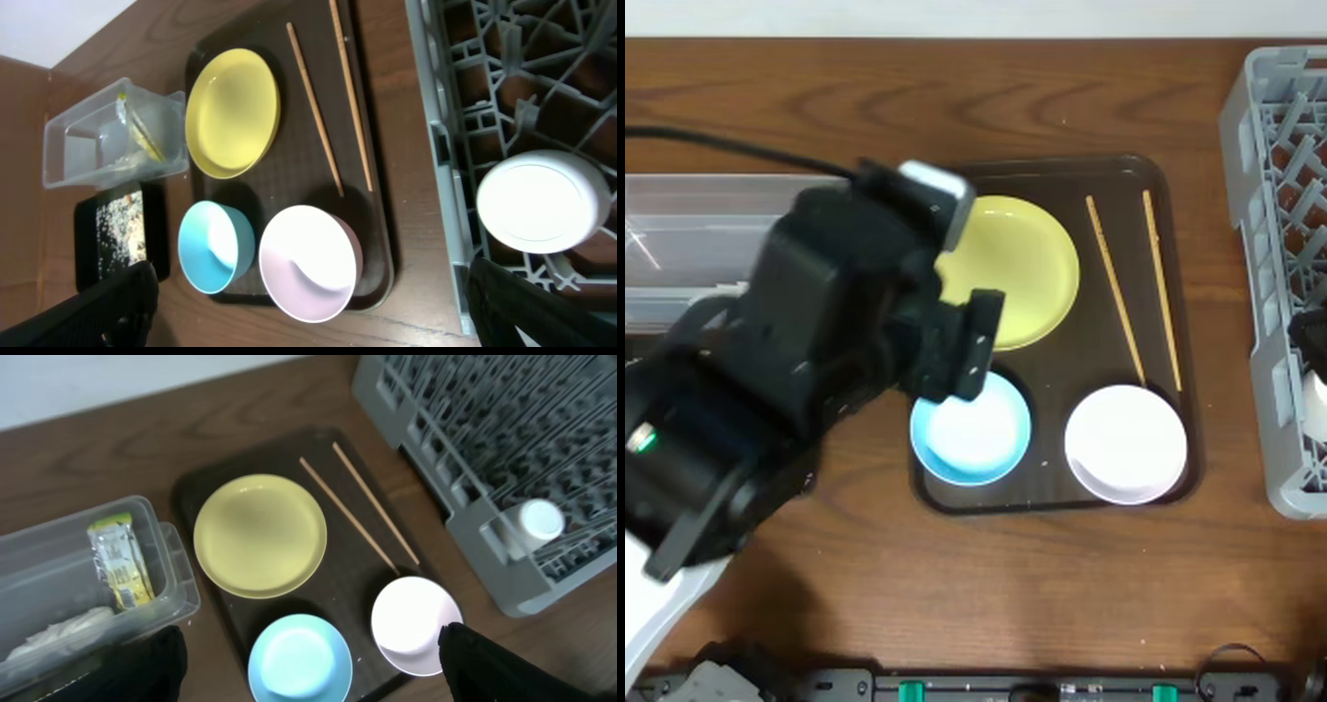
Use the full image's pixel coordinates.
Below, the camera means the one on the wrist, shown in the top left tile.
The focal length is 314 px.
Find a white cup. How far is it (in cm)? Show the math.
Pixel: (545, 204)
Endpoints: (543, 149), (543, 253)
Apparent size = 253 - 149 = 104 px
Real size ≈ 6.0 cm
Distance = focal length × real size / apparent size = 314 × 6.0 / 104 = 18.1 cm
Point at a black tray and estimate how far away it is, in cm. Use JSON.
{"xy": [121, 231], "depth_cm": 61.8}
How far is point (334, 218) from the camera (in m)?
0.312
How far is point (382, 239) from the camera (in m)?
0.323
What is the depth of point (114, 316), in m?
0.076
